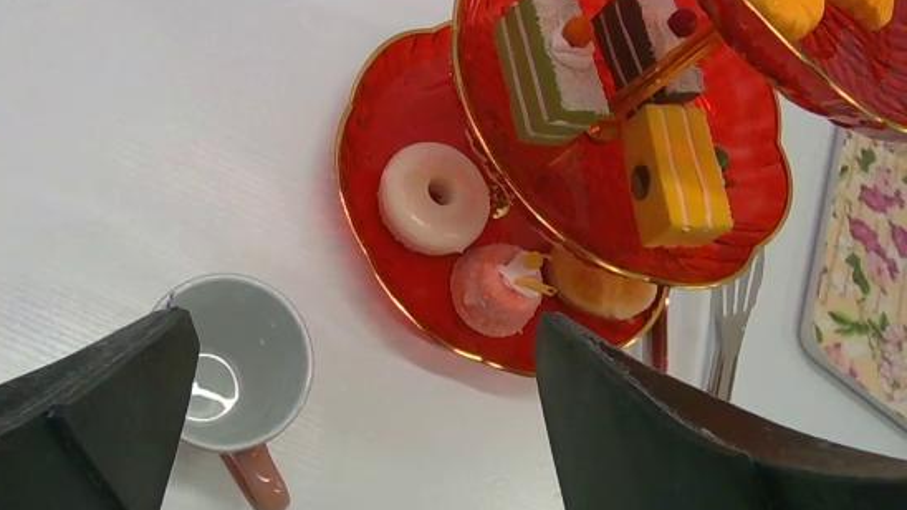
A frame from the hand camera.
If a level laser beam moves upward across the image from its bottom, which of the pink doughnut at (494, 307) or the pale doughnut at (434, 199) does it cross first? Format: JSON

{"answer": "the pink doughnut"}

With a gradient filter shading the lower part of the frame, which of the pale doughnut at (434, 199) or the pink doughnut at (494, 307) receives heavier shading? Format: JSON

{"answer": "the pink doughnut"}

